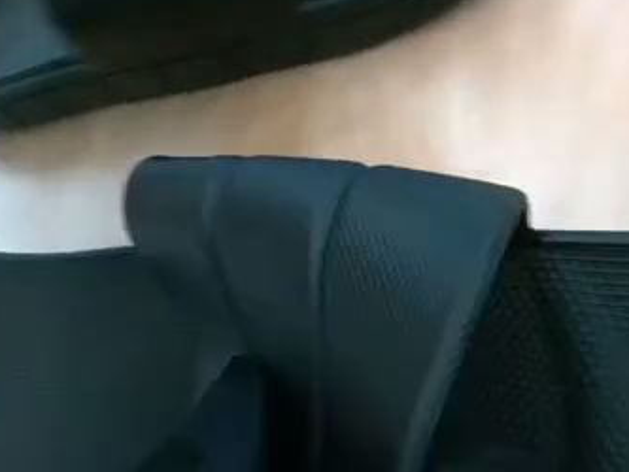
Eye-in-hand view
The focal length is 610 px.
[INFO] the black slide at (136, 14) along-axis offset from the fingertips: 87 millimetres.
[INFO] horizontal and vertical fingertip correction for the black slide at (136, 14): Left: 42 millimetres / up: 66 millimetres.
